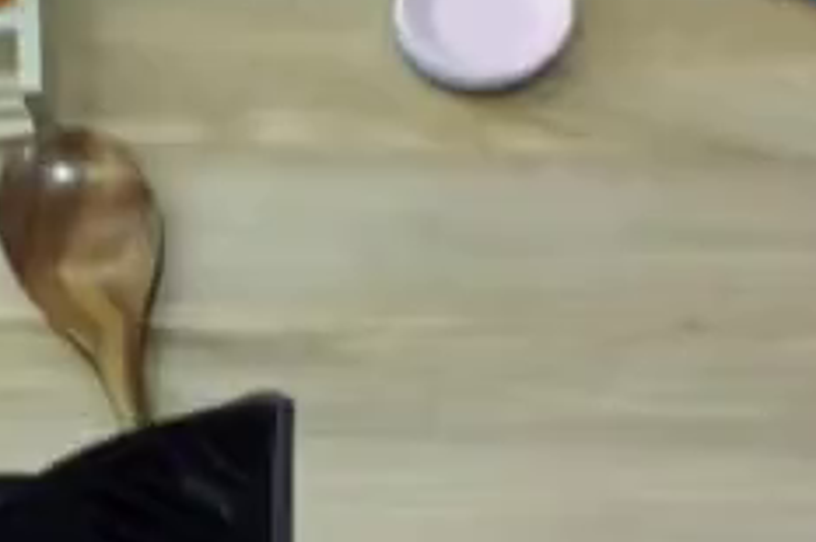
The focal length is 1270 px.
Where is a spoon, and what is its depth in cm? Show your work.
Pixel: (75, 204)
Edges: (41, 306), (163, 237)
Size in pixels = sqrt((163 - 41)^2 + (306 - 237)^2) = 140 px
Real size: about 5.9 cm
Depth = focal length * real size / size in pixels = 1270 * 5.9 / 140 = 53.5 cm
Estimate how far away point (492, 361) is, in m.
0.527
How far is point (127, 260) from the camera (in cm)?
53.6
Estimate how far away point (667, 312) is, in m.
0.533
